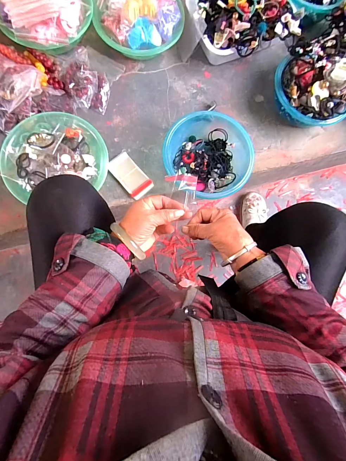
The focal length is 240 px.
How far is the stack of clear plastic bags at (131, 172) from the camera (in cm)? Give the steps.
Opposite edges: (114, 158), (146, 193)
Real size: about 12.8 cm
Size in pixels = sqrt((146 - 114)^2 + (193 - 158)^2) = 47 px
Depth = focal length * real size / size in pixels = 240 * 12.8 / 47 = 65.4 cm
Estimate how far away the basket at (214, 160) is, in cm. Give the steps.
Opposite edges: (162, 155), (254, 155)
Real size: about 24.3 cm
Size in pixels = 254 - 162 = 92 px
Depth = focal length * real size / size in pixels = 240 * 24.3 / 92 = 63.4 cm
